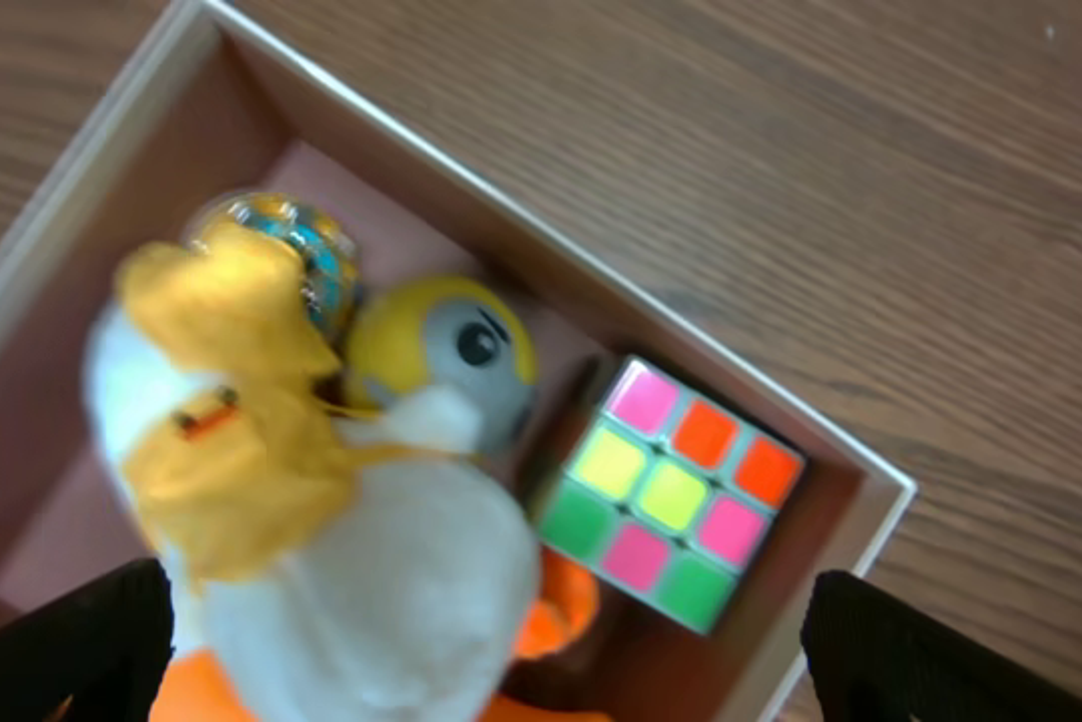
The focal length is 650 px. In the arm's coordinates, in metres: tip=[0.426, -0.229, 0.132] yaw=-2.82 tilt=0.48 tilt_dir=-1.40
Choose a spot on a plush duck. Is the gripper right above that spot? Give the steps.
Plush duck: at (345, 548)
Going straight down, the gripper lands at: (471, 521)
Offset right in the picture ≈ -0.026 m
Offset up in the picture ≈ -0.003 m
Picture right, in the arm's axes = (cos(yaw), sin(yaw)) = (cos(-2.82), sin(-2.82)) = (-0.949, -0.316)
Picture up, in the arm's axes = (-sin(yaw), cos(yaw)) = (0.316, -0.949)
Move = offset right · picture right + offset up · picture up = -0.026 · (-0.949, -0.316) + (-0.003) · (0.316, -0.949) = (0.024, 0.011) m
New position = tip + move = (0.426, -0.229) + (0.024, 0.011) = (0.450, -0.218) m
Distance to move = √(0.024² + 0.011²) = 0.026 m
Lined up (within 0.02 m)? 0.026 ≥ 0.02, so no
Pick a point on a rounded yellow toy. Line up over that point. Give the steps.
Rounded yellow toy: at (435, 331)
Going straight down, the gripper lands at: (471, 521)
Offset right in the picture ≈ -0.009 m
Offset up in the picture ≈ 0.044 m
Picture right, in the arm's axes = (cos(yaw), sin(yaw)) = (cos(-2.82), sin(-2.82)) = (-0.949, -0.316)
Picture up, in the arm's axes = (-sin(yaw), cos(yaw)) = (0.316, -0.949)
Move = offset right · picture right + offset up · picture up = -0.009 · (-0.949, -0.316) + 0.044 · (0.316, -0.949) = (0.022, -0.039) m
New position = tip + move = (0.426, -0.229) + (0.022, -0.039) = (0.448, -0.268) m
Distance to move = √(0.022² + (-0.039)²) = 0.045 m
Lined up before the move (within 0.02 m)? 0.045 ≥ 0.02, so no
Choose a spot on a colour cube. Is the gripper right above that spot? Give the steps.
Colour cube: at (662, 494)
Going straight down, the gripper lands at: (471, 521)
Offset right in the picture ≈ 0.052 m
Offset up in the picture ≈ 0.002 m
Picture right, in the arm's axes = (cos(yaw), sin(yaw)) = (cos(-2.82), sin(-2.82)) = (-0.949, -0.316)
Picture up, in the arm's axes = (-sin(yaw), cos(yaw)) = (0.316, -0.949)
Move = offset right · picture right + offset up · picture up = 0.052 · (-0.949, -0.316) + 0.002 · (0.316, -0.949) = (-0.049, -0.018) m
New position = tip + move = (0.426, -0.229) + (-0.049, -0.018) = (0.377, -0.247) m
Distance to move = √((-0.049)² + (-0.018)²) = 0.052 m
Lined up (within 0.02 m)? 0.052 ≥ 0.02, so no
